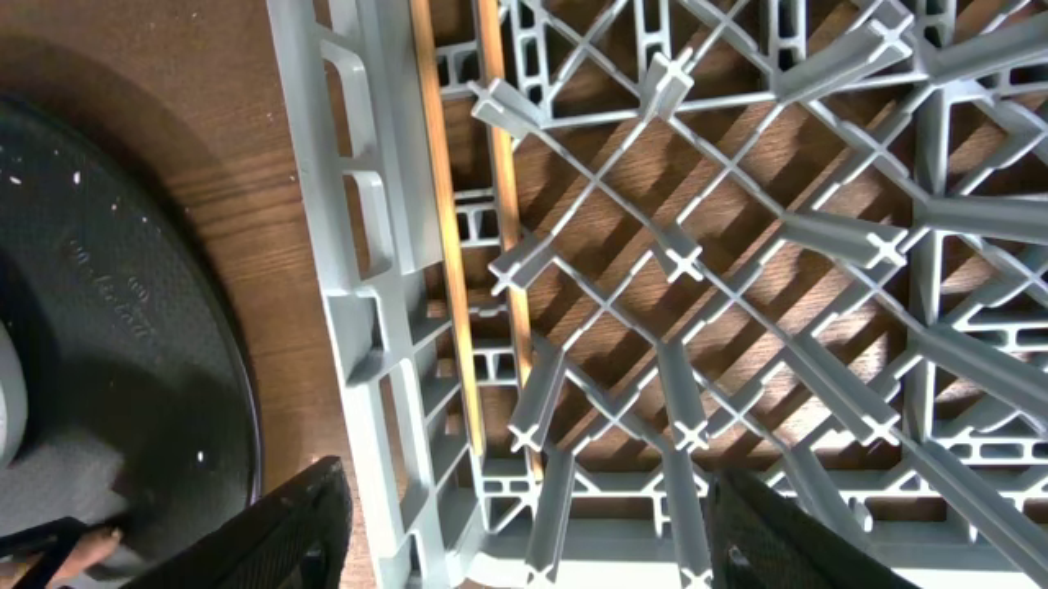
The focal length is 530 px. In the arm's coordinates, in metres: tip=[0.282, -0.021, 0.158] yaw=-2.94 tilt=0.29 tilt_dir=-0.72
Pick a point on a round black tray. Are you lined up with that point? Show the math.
Round black tray: at (140, 455)
Where the gripper would land: (582, 299)
Error right in the image ≈ -0.266 m
Error up in the image ≈ -0.111 m
Image right, in the arm's axes = (cos(yaw), sin(yaw)) = (cos(-2.94), sin(-2.94)) = (-0.980, -0.200)
Image up, in the arm's axes = (-sin(yaw), cos(yaw)) = (0.200, -0.980)
Move = error right × image right + error up × image up = -0.266 × (-0.980, -0.200) + (-0.111) × (0.200, -0.980) = (0.238, 0.162) m
Goal = tip + move = (0.282, -0.021) + (0.238, 0.162) = (0.520, 0.141) m
Distance to move = √(0.238² + 0.162²) = 0.288 m
Lined up (within 0.02 m)? 0.288 ≥ 0.02, so no
